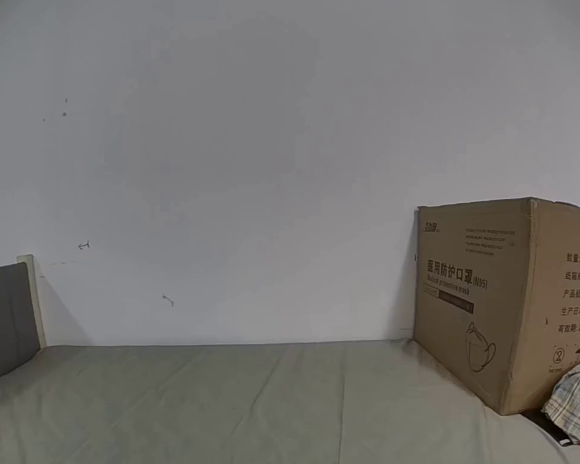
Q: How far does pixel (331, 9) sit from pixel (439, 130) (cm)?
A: 63.2 cm
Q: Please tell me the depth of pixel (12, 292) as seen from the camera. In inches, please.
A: 38.4 in
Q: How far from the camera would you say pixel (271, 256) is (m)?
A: 1.206 m
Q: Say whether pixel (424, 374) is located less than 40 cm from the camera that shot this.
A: No
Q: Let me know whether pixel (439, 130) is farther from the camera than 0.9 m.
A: Yes
